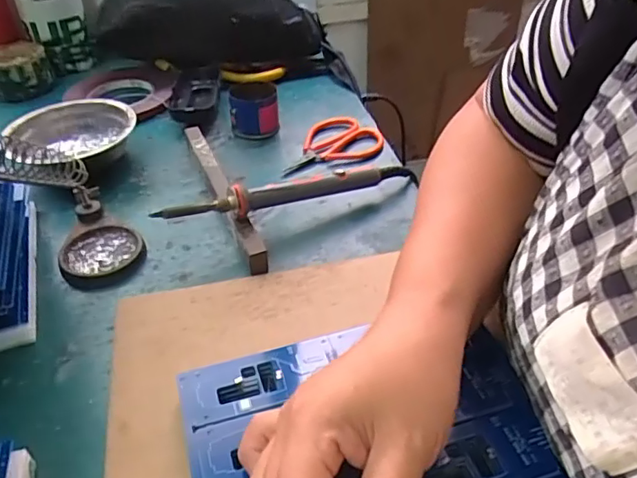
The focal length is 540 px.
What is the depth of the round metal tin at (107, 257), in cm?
44.9
